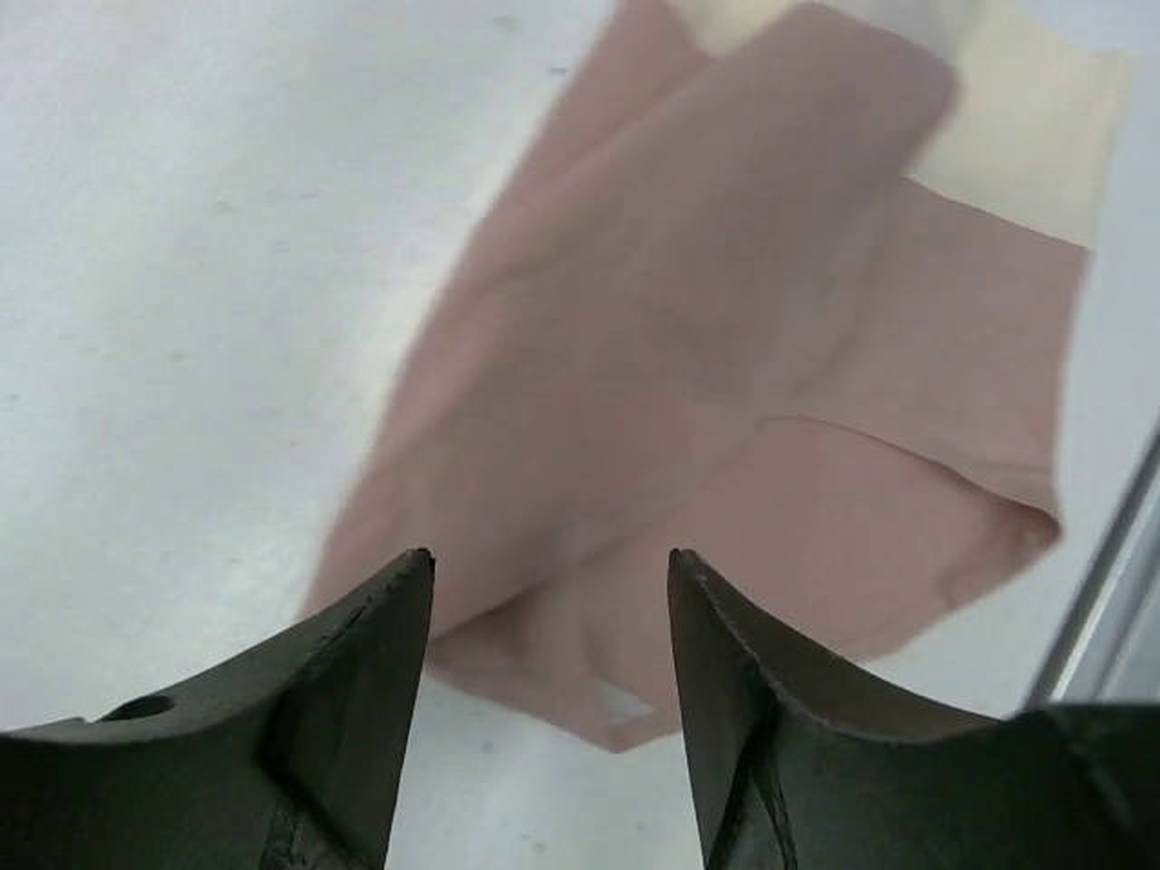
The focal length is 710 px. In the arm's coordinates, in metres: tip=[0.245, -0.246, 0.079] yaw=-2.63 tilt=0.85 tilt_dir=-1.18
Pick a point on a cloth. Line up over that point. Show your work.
Cloth: at (751, 321)
Going straight down, the gripper lands at: (531, 522)
Offset right in the image ≈ 0.070 m
Offset up in the image ≈ 0.063 m
Image right, in the arm's axes = (cos(yaw), sin(yaw)) = (cos(-2.63), sin(-2.63)) = (-0.872, -0.490)
Image up, in the arm's axes = (-sin(yaw), cos(yaw)) = (0.490, -0.872)
Move = offset right · image right + offset up · image up = 0.070 · (-0.872, -0.490) + 0.063 · (0.490, -0.872) = (-0.030, -0.089) m
Goal = tip + move = (0.245, -0.246) + (-0.030, -0.089) = (0.215, -0.335) m
Length of the move = √((-0.030)² + (-0.089)²) = 0.094 m
Lined up before the move (within 0.02 m)? 0.094 ≥ 0.02, so no
